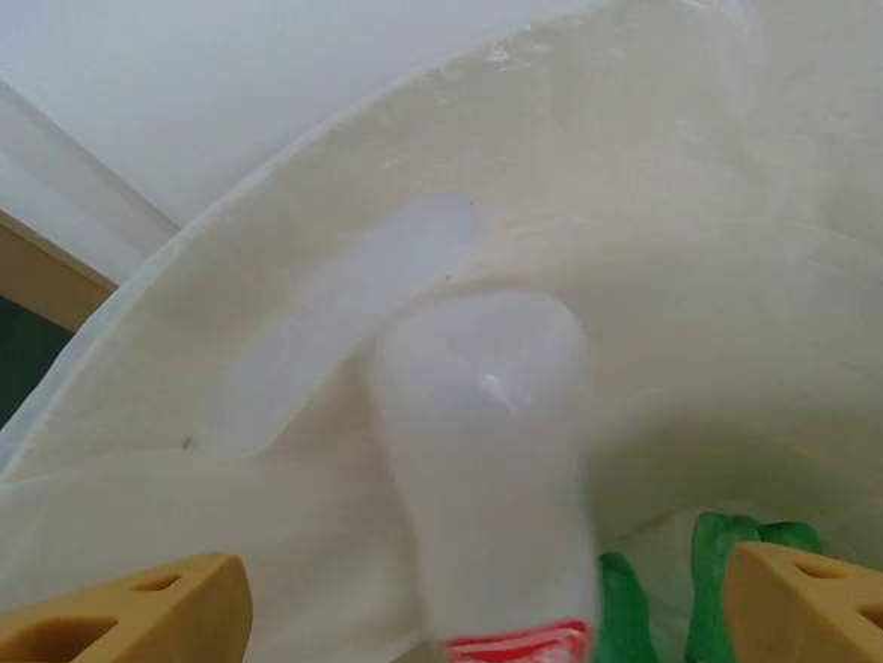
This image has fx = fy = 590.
If the goal is to get the green bottle seen at <708, 626> nearer the photo's vertical midline, should I tap its left or right side? right
On a centred gripper, which side is a bumper pad against the pale plastic bag seen at <725, 177> least needed, left or right? left
